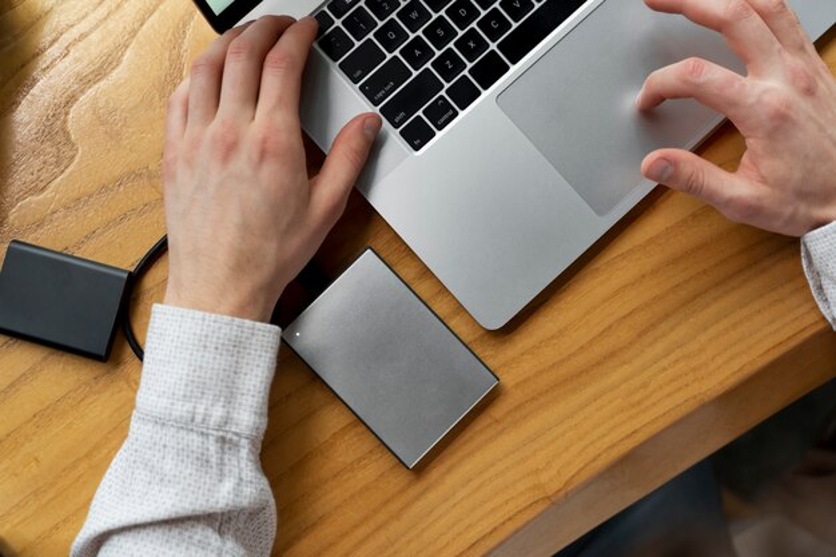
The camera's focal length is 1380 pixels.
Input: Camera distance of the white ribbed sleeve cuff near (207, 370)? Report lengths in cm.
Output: Approx. 85.5 centimeters
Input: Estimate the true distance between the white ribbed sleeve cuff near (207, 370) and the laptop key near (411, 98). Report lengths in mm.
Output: Approx. 216 millimeters
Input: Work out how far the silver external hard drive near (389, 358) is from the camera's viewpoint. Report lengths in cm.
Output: Approx. 88.0 centimeters
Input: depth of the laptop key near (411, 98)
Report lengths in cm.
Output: Approx. 88.6 centimeters
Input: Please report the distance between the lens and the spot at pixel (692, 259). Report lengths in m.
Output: Approx. 0.897 meters
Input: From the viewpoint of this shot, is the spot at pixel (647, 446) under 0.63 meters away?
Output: Nope
